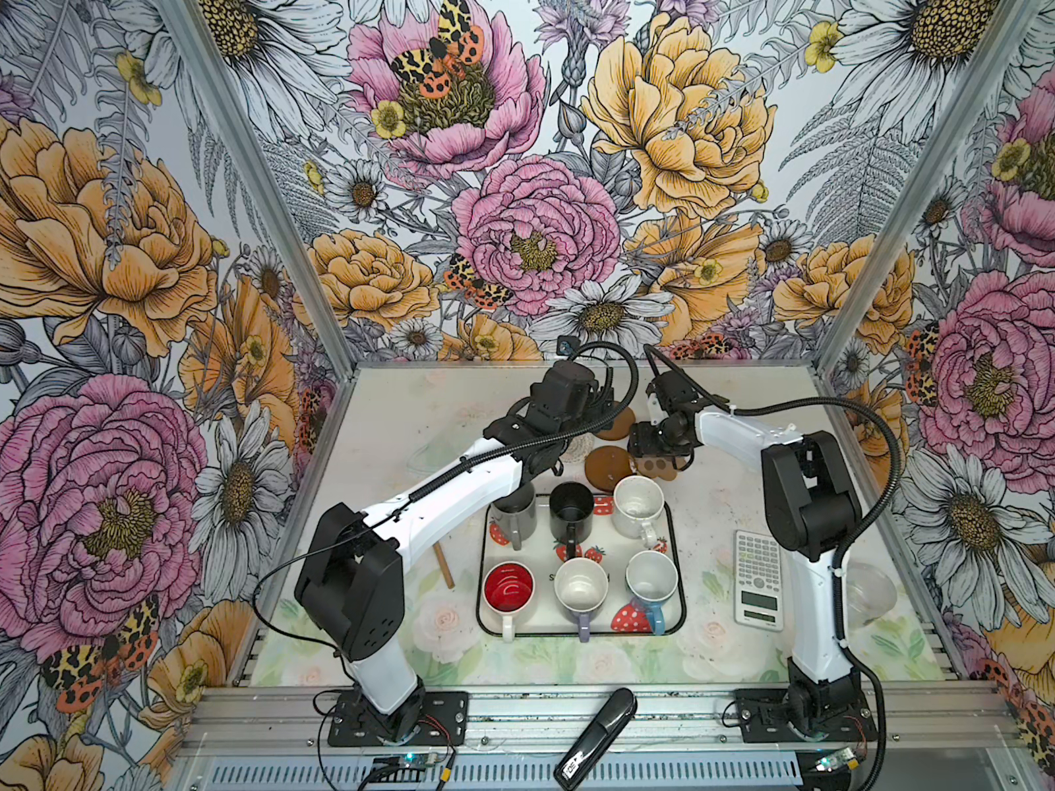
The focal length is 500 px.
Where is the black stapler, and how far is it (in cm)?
(622, 706), 70.7 cm
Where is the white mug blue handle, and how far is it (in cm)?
(651, 575), 87.2 cm
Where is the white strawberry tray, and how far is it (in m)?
(608, 580), 0.802 m
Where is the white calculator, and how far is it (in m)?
(759, 589), 0.873 m
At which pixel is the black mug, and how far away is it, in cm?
(571, 503), 93.1 cm
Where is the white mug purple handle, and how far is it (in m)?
(580, 585), 0.878 m
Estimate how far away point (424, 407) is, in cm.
116.1
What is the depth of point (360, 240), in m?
1.04
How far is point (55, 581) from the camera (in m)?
0.56
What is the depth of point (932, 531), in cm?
92.2
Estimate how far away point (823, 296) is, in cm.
114.6
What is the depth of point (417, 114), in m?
0.86
